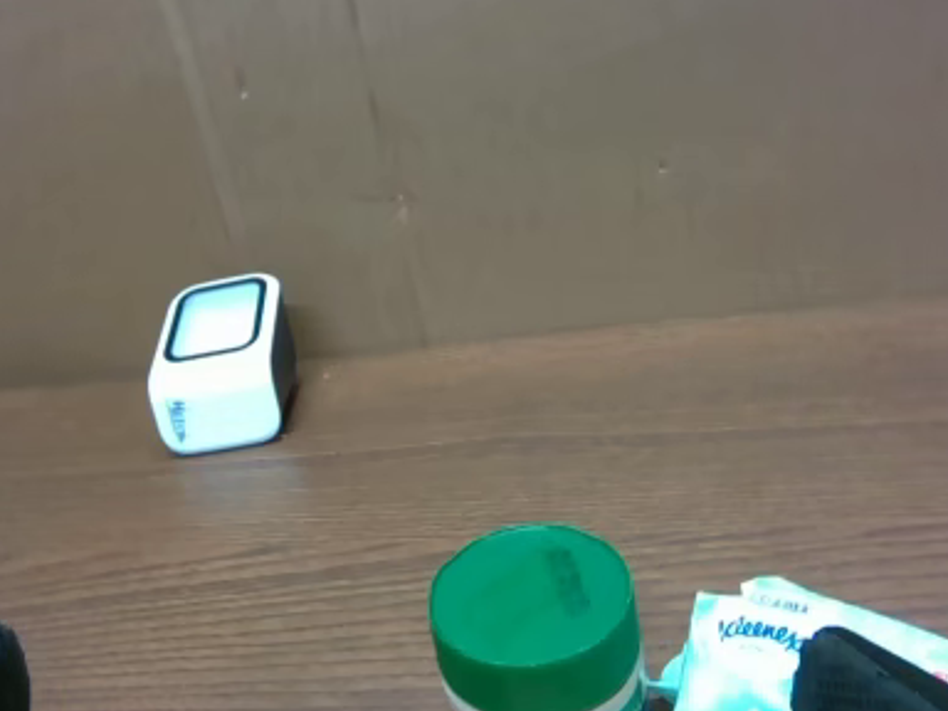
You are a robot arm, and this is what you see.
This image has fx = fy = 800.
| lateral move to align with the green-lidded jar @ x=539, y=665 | 3.4 centimeters right |
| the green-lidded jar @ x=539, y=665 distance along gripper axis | 9.8 centimeters |
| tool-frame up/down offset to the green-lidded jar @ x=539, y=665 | 9.7 centimeters down |
